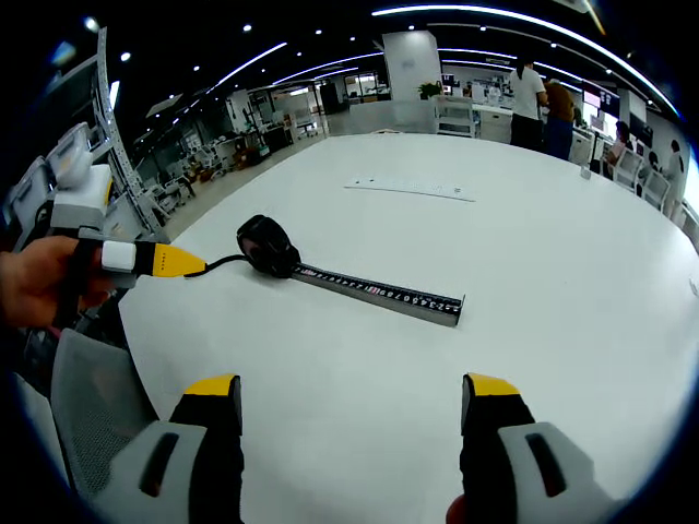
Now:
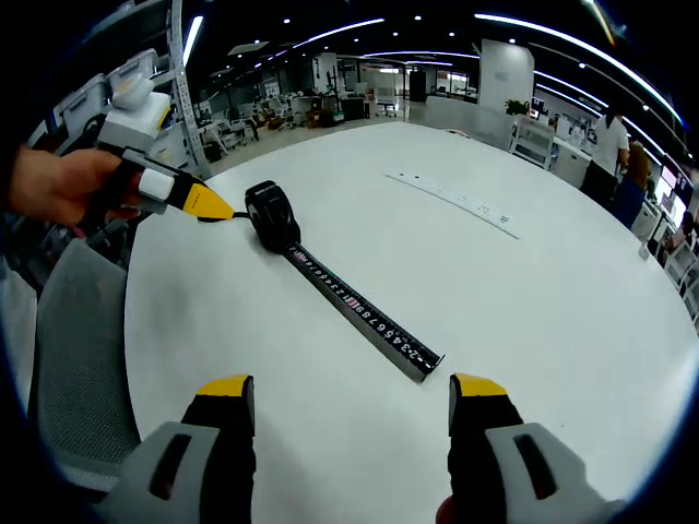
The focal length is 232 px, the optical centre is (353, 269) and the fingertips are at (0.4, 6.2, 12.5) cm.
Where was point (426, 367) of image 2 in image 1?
[454, 311]
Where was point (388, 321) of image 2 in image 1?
[409, 292]
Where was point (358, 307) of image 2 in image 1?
[380, 291]
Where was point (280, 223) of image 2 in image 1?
[282, 250]
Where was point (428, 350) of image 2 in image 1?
[451, 299]
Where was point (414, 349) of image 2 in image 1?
[439, 303]
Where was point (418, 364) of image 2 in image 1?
[448, 311]
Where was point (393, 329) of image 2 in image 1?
[416, 295]
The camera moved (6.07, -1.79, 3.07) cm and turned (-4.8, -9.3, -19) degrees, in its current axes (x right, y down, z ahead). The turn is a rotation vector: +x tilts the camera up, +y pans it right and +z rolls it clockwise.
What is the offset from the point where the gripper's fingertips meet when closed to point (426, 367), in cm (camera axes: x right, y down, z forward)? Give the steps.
Same point in image 1: (454, 311)
Lens distortion: small
With the camera's turn undone = (454, 311) rotated by (4.8, 9.3, 19) degrees = (482, 333)
Shift in x = 482 - 426 = 56 px
Pixels from centre = 482 - 353 = 129 px
Depth = (focal length · move right - pixels from centre · move ahead) / shift = (232 · 6.07 - 129 · 3.07) / 56 = (1408.24 - 396.03) / 56 = 1012.21 / 56 = 18.1 cm
Right of the camera ≈ 6.2 cm
Down from the camera ≈ 8.5 cm
From the fingertips = (right, down, depth) - fingertips = (6.2, 8.5, 18.1) - (0.4, 6.2, 12.5) = (5.8, 2.3, 5.6) cm
Is that point where the fingertips would close? no
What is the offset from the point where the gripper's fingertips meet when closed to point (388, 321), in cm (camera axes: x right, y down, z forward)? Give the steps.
Same point in image 1: (409, 292)
Lens distortion: small
With the camera's turn undone = (409, 292) rotated by (4.8, 9.3, 19) degrees = (441, 298)
Shift in x = 441 - 388 = 53 px
Pixels from centre = 441 - 353 = 88 px
Depth = (focal length · move right - pixels from centre · move ahead) / shift = (232 · 6.07 - 88 · 3.07) / 53 = (1408.24 - 270.16) / 53 = 1138.08 / 53 = 21.5 cm
Right of the camera ≈ 3.3 cm
Down from the camera ≈ 5.0 cm
From the fingertips = (right, down, depth) - fingertips = (3.3, 5.0, 21.5) - (0.4, 6.2, 12.5) = (2.9, -1.2, 9.0) cm
Is that point where the fingertips would close? no
